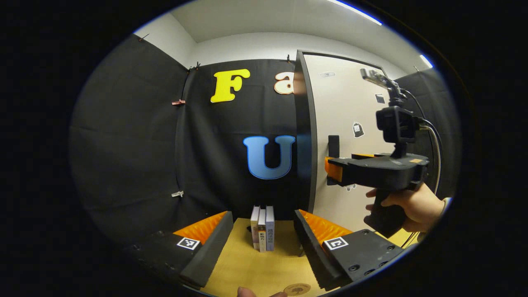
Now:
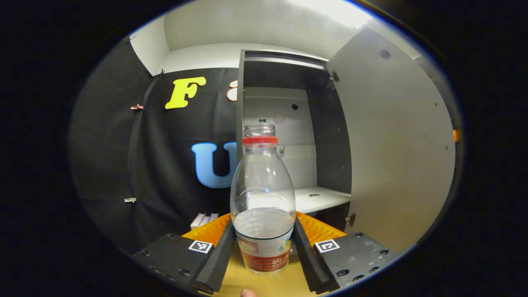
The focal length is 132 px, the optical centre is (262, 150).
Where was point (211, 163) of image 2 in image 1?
[263, 156]
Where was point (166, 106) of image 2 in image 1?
[211, 100]
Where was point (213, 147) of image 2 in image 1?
[265, 140]
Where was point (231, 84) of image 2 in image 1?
[277, 76]
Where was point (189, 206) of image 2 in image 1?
[241, 197]
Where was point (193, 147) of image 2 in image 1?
[244, 141]
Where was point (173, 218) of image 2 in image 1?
[220, 207]
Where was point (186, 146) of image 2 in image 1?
[237, 140]
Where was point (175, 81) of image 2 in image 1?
[216, 74]
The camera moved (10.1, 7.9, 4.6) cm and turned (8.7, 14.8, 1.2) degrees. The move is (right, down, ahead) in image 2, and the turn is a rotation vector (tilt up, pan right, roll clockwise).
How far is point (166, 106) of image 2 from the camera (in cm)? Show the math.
Same point in image 1: (211, 100)
Lens distortion: too large to triangulate
Depth ≈ 68.2 cm
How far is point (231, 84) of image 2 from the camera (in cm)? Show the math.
Same point in image 1: (277, 76)
Lens distortion: too large to triangulate
Depth ≈ 82.2 cm
